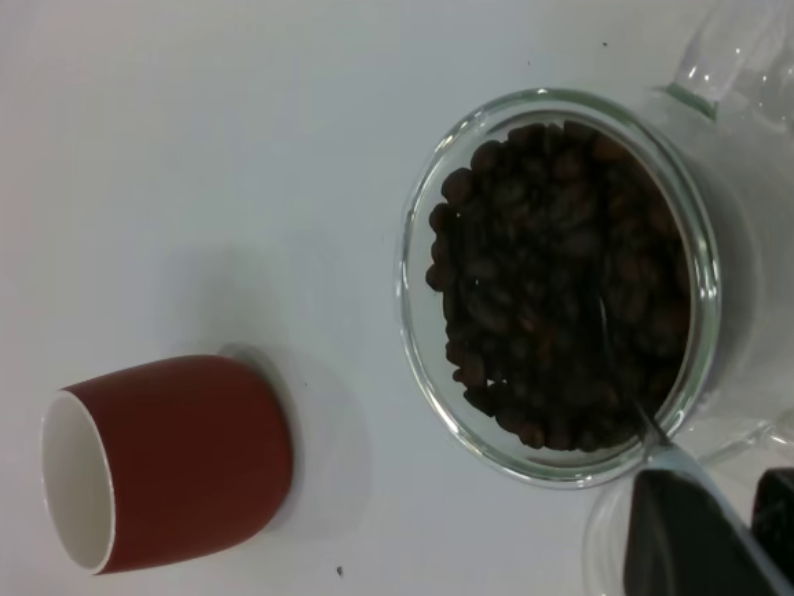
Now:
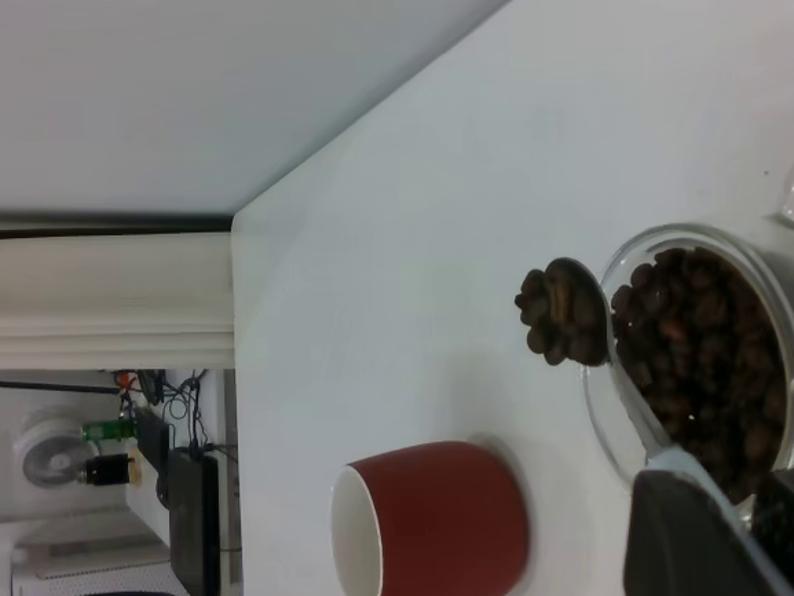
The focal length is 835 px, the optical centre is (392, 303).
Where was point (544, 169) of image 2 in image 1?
[322, 25]
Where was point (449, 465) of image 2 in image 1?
[199, 386]
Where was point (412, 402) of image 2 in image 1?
[147, 306]
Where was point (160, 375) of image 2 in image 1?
out of view
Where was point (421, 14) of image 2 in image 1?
out of view
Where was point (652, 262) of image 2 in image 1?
[503, 139]
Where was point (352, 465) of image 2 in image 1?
[72, 391]
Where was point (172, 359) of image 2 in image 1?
out of view
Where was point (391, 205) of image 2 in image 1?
[119, 61]
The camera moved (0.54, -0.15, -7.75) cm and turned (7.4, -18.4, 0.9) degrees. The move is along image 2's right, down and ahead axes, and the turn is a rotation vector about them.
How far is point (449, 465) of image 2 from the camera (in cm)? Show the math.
In image 1: (199, 386)
Lens distortion: small
Corrected for the turn = (199, 386) rotated by (-7.4, 18.4, -0.9) degrees = (472, 496)
Shift in y = 496 - 465 = 31 px
Pixels from centre = 496 - 303 = 193 px
Depth = (focal length * move down - pixels from centre * move ahead) / shift = (835 * (-0.15) - 193 * (-7.75)) / 31 = (-125.25 - (-1495.75)) / 31 = 1370.5 / 31 = 44.2 cm
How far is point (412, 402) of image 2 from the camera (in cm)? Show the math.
In image 1: (147, 306)
Lens distortion: small
Corrected for the turn = (147, 306) rotated by (-7.4, 18.4, -0.9) degrees = (422, 415)
Shift in y = 415 - 402 = 13 px
Pixels from centre = 415 - 303 = 112 px
Depth = (focal length * move down - pixels from centre * move ahead) / shift = (835 * (-0.15) - 112 * (-7.75)) / 13 = (-125.25 - (-868)) / 13 = 742.75 / 13 = 57.1 cm
